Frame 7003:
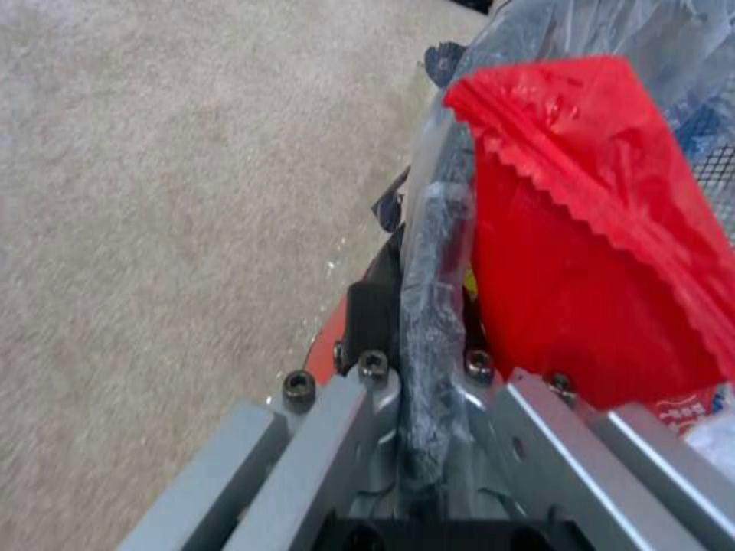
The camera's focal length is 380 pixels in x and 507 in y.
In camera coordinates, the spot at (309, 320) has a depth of 47.8 centimeters.
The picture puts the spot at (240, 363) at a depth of 42.9 centimeters.
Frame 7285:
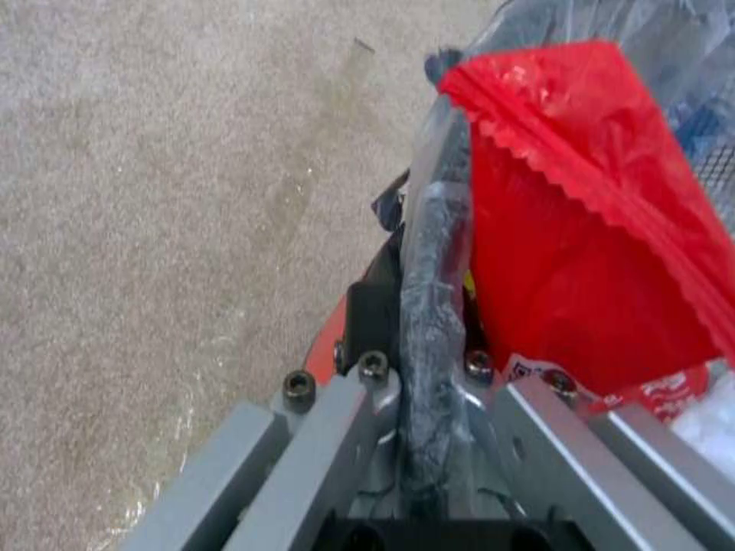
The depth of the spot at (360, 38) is 70.2 centimeters.
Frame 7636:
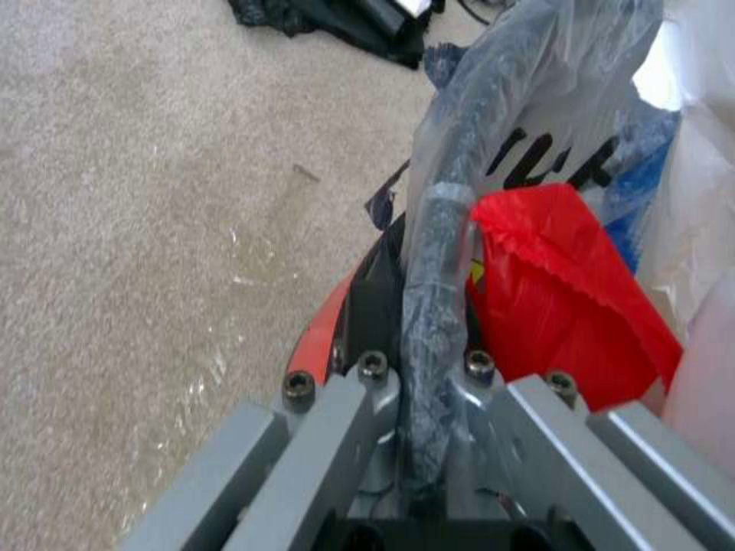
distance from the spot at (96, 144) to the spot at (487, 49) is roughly 51.4 centimeters
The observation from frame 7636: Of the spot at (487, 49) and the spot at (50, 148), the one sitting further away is the spot at (50, 148).
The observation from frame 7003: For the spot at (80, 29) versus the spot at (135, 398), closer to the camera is the spot at (135, 398).
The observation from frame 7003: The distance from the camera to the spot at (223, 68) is 63.2 centimeters.
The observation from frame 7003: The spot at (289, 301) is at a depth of 48.1 centimeters.
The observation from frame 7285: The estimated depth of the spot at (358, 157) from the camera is 57.8 centimeters.
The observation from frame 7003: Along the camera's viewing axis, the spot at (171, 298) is 43.7 centimeters out.
